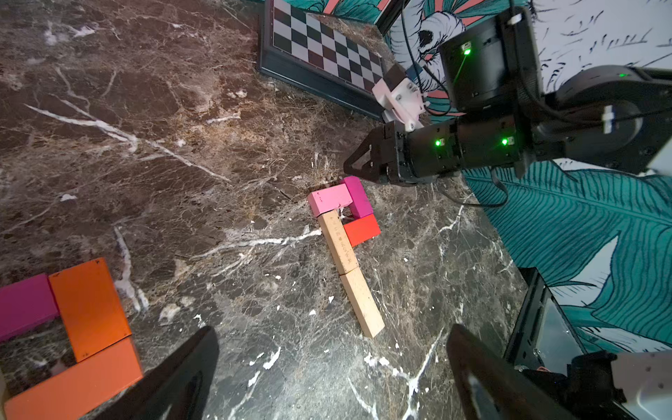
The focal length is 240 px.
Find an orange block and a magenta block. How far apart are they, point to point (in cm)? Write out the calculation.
Orange block: at (82, 286), depth ≈ 17.1 cm
Magenta block: at (360, 207), depth ≈ 34.1 cm
Offset in the image plane ≈ 23.0 cm
Depth offset = 34.1 - 17.1 = 17.0 cm
Distance = √(offset in the image plane² + depth offset²) = √(23.0² + 17.0²) = 28.6 cm
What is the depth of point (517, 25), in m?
0.185
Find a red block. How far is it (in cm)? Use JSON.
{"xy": [362, 229], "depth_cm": 32.7}
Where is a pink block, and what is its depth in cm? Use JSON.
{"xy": [330, 198], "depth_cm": 31.9}
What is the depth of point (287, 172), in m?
0.316
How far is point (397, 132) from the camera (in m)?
0.276
